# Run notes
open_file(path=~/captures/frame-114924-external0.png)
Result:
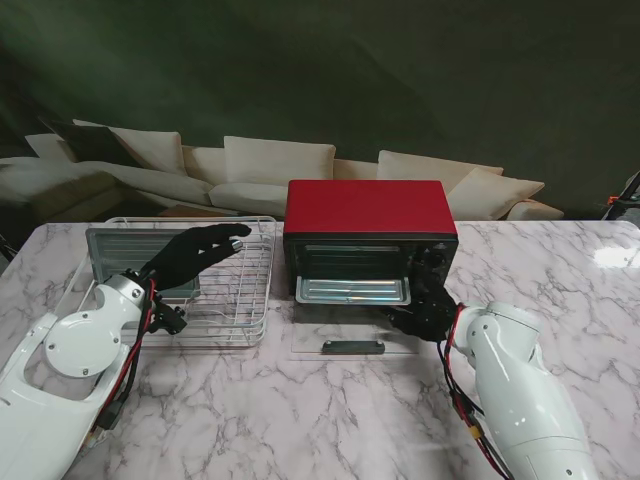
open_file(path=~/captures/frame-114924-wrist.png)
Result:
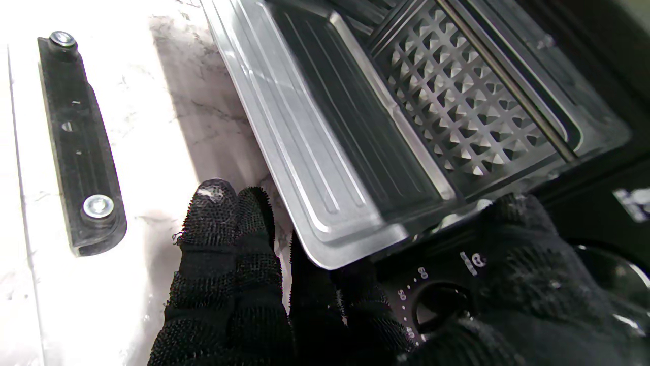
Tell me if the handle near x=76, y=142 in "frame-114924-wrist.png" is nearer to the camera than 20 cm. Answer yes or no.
yes
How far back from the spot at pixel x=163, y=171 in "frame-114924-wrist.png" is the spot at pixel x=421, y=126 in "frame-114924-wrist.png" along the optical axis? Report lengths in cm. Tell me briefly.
By about 14.8 cm.
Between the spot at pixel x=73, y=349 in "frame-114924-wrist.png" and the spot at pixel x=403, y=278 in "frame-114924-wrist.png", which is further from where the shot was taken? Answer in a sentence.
The more distant is the spot at pixel x=403, y=278 in "frame-114924-wrist.png".
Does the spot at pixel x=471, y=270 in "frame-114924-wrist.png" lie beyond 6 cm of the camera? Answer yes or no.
yes
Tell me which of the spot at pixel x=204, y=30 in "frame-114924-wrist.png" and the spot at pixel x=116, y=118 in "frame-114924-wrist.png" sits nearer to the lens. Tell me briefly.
The spot at pixel x=116, y=118 in "frame-114924-wrist.png".
